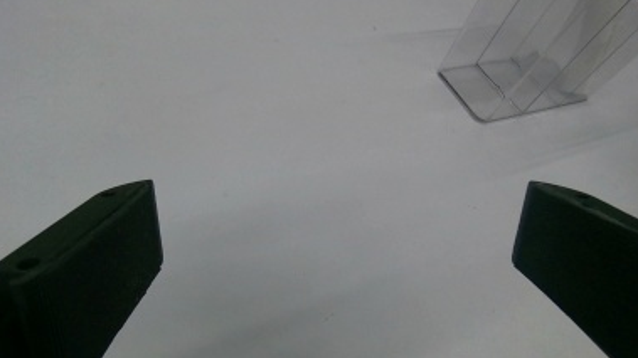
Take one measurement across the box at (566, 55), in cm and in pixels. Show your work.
True span ≈ 13.6 cm
Edges: (446, 55), (633, 55)
Apparent span = 633 − 446 = 187 px
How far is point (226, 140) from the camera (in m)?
0.206
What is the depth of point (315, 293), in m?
0.167
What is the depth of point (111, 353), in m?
0.137
